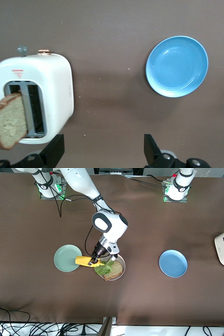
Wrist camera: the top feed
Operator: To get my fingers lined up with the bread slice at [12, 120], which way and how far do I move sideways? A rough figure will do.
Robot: It's 21 centimetres to the left.
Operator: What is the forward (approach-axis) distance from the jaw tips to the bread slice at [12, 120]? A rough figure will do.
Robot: The bread slice at [12, 120]: 13 centimetres.
